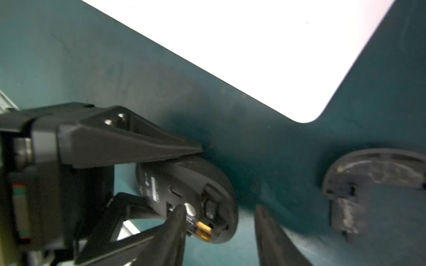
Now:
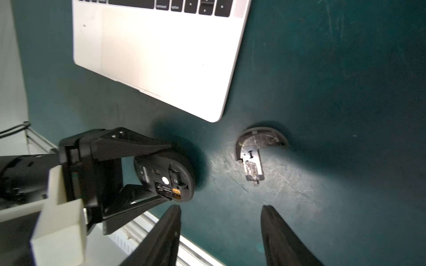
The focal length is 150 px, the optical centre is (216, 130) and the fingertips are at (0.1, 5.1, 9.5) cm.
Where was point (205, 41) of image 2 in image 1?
out of view
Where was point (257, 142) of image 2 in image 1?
[376, 173]
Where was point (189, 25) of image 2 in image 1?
out of view
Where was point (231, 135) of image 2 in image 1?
[321, 152]
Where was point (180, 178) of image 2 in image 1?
[219, 211]
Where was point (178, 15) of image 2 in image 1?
out of view
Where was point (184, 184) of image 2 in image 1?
[224, 223]
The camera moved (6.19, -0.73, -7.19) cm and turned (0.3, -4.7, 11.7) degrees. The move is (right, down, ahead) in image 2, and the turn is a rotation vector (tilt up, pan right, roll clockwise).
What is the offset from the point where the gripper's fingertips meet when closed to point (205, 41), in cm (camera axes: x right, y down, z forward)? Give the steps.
In image 1: out of view, so can't triangulate
Depth ≈ 15.7 cm
Right of the camera ≈ -1.2 cm
Down from the camera ≈ -8.7 cm
From the fingertips = (right, down, depth) - fingertips = (-1.2, -8.7, 15.7) - (0.1, 5.1, 9.5) = (-1.3, -13.8, 6.2) cm
Is that point where the fingertips would close? no
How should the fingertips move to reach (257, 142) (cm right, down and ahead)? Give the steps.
In image 1: (376, 173)
Lens distortion: small
With the camera's turn undone = (376, 173) rotated by (-0.3, 4.7, -11.7) degrees = (411, 140)
Disparity in x = 411 - 257 = 154 px
Pixels from centre = 411 - 216 = 195 px
Depth = (focal length × move right - pixels from centre × move ahead) / disparity = (150 × 6.19 - 195 × (-7.19)) / 154 = (928.5 - (-1402.05)) / 154 = 2330.55 / 154 = 15.1 cm
Right of the camera = (x - centre x) × depth / focal length = (257 - 216) × 15.1 / 150 = 4.1 cm
Down from the camera = (y - centre y) × depth / focal length = (142 - 130) × 15.1 / 150 = 1.2 cm
From the fingertips = (right, down, depth) - fingertips = (4.1, 1.2, 15.1) - (0.1, 5.1, 9.5) = (4.0, -3.9, 5.6) cm
Is that point where the fingertips would close? no
